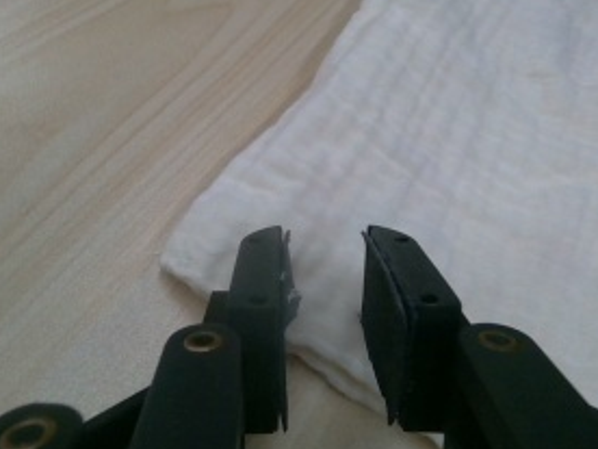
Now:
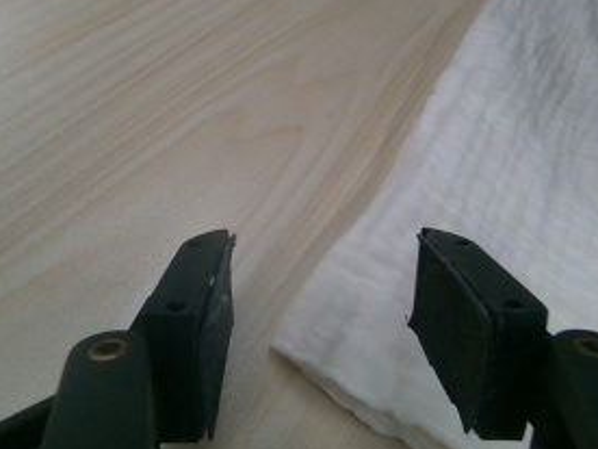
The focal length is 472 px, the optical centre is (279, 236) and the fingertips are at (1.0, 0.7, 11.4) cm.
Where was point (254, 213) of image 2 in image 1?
[176, 73]
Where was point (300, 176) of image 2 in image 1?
[226, 47]
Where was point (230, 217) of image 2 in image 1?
[153, 79]
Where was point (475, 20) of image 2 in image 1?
out of view
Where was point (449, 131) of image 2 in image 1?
[368, 42]
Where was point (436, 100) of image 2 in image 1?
[360, 15]
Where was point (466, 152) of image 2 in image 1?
[386, 63]
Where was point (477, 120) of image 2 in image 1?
[401, 32]
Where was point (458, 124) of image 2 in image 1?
[378, 35]
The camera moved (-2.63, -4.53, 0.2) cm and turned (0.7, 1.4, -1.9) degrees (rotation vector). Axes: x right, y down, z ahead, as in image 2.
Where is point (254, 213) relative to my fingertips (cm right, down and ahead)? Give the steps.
Same point in image 1: (176, 73)
Lens distortion: small
Without the rotation = (176, 73) rotated by (-0.7, -1.4, 1.9) degrees = (170, 75)
Disparity in y = 75 - 213 = -138 px
Pixels from centre = 75 - 236 = -161 px
Depth = (focal length × move down - pixels from centre × move ahead) / disparity = (472 × (-4.53) - (-161) × 0.2) / (-138) = (-2138.16 - (-32.2)) / (-138) = -2105.96 / (-138) = 15.3 cm
Right of the camera = (x - centre x) × depth / focal length = (254 - 279) × 15.3 / 472 = -0.8 cm
Down from the camera = (y - centre y) × depth / focal length = (213 - 236) × 15.3 / 472 = -0.7 cm
Offset = (right, down, depth) - fingertips = (-0.8, -0.7, 15.3) - (1.0, 0.7, 11.4) = (-1.8, -1.4, 3.9) cm
Would the fingertips close on that exact spot? no
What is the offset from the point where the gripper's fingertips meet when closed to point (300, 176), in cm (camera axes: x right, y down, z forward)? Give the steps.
Same point in image 1: (226, 47)
Lens distortion: small
Without the rotation = (226, 47) rotated by (-0.7, -1.4, 1.9) degrees = (221, 51)
Disparity in y = 51 - 176 = -125 px
Pixels from centre = 51 - 236 = -185 px
Depth = (focal length × move down - pixels from centre × move ahead) / disparity = (472 × (-4.53) - (-185) × 0.2) / (-125) = (-2138.16 - (-37)) / (-125) = -2101.16 / (-125) = 16.8 cm
Right of the camera = (x - centre x) × depth / focal length = (300 - 279) × 16.8 / 472 = 0.7 cm
Down from the camera = (y - centre y) × depth / focal length = (176 - 236) × 16.8 / 472 = -2.1 cm
Offset = (right, down, depth) - fingertips = (0.7, -2.1, 16.8) - (1.0, 0.7, 11.4) = (-0.3, -2.8, 5.4) cm
Would the fingertips close on that exact spot? no
